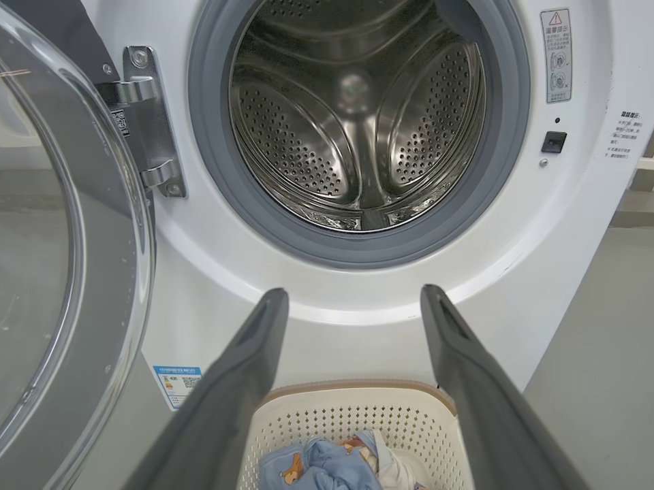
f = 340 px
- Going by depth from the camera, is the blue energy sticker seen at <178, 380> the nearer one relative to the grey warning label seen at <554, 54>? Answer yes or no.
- No.
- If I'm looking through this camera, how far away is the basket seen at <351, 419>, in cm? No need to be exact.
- The camera is 47 centimetres from the basket seen at <351, 419>.
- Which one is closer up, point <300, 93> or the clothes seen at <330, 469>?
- The clothes seen at <330, 469> is the nearer one.
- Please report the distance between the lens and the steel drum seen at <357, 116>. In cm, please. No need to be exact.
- 60 centimetres.
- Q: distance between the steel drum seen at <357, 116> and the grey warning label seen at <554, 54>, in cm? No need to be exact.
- Best guess: 37 centimetres.
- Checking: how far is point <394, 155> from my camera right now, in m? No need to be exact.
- 0.64 metres from the camera.
